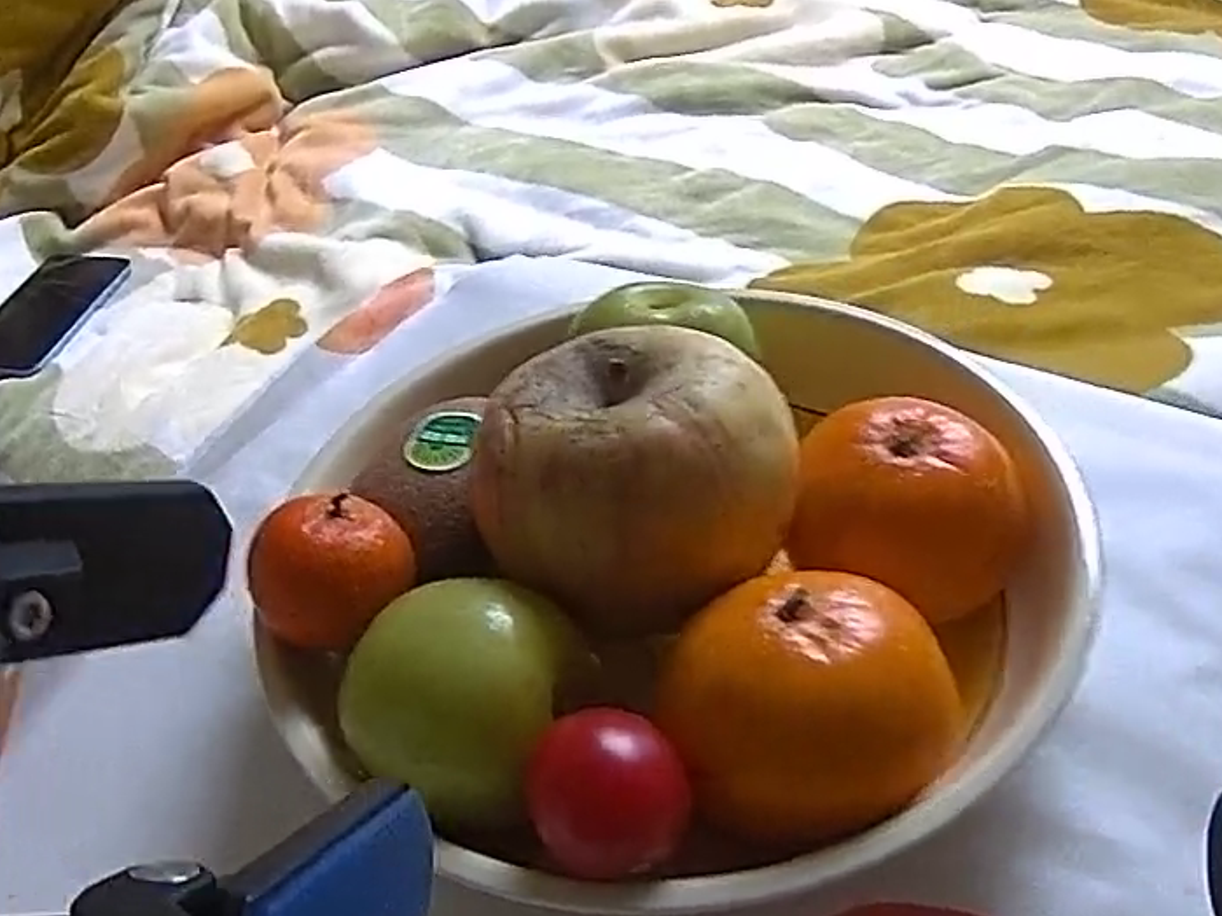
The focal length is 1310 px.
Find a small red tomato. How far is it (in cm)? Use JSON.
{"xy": [607, 792], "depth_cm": 23.4}
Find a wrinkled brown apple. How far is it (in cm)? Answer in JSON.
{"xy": [635, 479], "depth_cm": 26.3}
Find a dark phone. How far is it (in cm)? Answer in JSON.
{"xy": [39, 313], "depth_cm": 77.2}
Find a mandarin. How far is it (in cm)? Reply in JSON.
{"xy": [333, 565], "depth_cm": 27.2}
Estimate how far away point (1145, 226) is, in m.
0.790
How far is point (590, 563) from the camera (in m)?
0.266
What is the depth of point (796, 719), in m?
0.245
